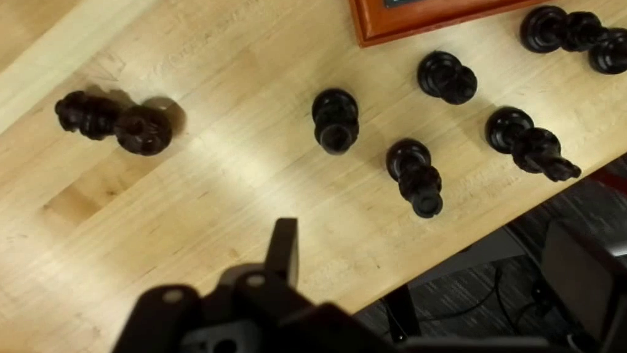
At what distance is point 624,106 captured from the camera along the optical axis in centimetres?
28.9

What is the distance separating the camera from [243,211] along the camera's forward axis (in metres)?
0.333

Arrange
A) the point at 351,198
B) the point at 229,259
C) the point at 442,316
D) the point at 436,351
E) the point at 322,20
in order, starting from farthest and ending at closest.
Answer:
the point at 442,316 > the point at 229,259 > the point at 351,198 > the point at 322,20 > the point at 436,351

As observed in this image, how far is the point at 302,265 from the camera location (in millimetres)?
347

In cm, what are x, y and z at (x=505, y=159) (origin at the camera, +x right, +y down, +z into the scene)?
(13.3, -1.2, 30.6)

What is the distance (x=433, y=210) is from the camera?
23.8 centimetres

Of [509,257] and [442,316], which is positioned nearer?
[509,257]

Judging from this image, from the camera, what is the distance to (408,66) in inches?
11.41

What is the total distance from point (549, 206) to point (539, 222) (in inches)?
2.25

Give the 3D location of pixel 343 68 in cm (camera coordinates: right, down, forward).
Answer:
(2.0, -7.0, 29.3)

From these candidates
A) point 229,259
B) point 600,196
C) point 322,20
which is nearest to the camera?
point 322,20

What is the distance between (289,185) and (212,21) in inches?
4.65

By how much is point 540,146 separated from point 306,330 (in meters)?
0.204

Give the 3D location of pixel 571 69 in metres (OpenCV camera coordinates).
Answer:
(0.166, -0.069, 0.284)

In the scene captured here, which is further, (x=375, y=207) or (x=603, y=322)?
(x=375, y=207)

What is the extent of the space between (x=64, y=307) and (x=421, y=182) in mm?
303

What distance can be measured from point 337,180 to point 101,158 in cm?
16.5

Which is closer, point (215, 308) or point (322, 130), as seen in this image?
point (215, 308)

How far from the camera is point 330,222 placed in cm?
33.3

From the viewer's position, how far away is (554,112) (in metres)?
0.293

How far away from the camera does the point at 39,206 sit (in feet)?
1.112

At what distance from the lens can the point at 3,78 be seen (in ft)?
1.003

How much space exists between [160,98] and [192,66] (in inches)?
1.22
